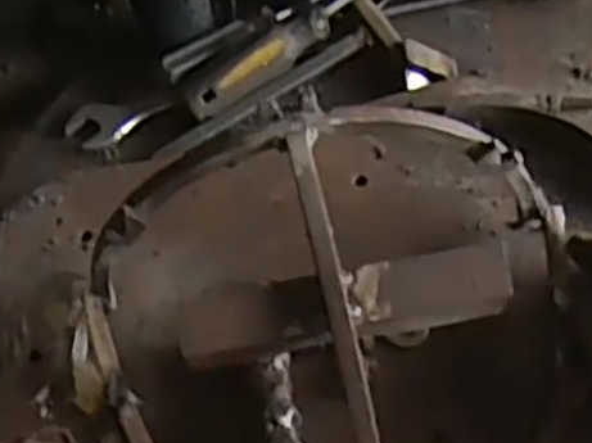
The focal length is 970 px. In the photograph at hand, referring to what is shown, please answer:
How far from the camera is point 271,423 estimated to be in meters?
0.456

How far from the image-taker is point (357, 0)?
63.1cm

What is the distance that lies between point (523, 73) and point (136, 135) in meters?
0.243

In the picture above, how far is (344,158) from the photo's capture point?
1.895ft

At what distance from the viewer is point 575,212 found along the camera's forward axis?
0.533 metres

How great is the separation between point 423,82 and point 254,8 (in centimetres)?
12.0

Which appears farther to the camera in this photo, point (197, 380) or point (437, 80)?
point (437, 80)

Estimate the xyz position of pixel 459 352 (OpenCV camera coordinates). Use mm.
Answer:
(87, 70, 517)

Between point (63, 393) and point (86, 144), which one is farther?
point (86, 144)

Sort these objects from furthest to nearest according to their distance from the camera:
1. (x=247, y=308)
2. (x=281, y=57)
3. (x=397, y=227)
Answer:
(x=281, y=57), (x=397, y=227), (x=247, y=308)

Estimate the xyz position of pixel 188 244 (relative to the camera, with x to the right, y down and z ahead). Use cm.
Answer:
(-6.1, 1.3, 55.3)

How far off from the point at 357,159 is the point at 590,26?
232mm

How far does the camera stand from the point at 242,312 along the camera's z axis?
1.375 ft

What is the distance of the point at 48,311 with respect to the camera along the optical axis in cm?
53.6

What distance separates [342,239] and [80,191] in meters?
0.159

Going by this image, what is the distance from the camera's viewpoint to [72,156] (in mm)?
611

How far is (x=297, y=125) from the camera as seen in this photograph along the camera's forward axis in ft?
1.466

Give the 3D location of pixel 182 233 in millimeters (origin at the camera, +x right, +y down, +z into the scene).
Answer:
(-65, 7, 557)

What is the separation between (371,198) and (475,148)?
4.02 inches

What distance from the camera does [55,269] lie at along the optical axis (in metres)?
0.549

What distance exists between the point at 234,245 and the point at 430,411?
0.143m

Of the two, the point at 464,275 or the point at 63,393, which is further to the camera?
the point at 63,393

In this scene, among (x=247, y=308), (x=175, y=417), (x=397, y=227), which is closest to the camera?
(x=247, y=308)
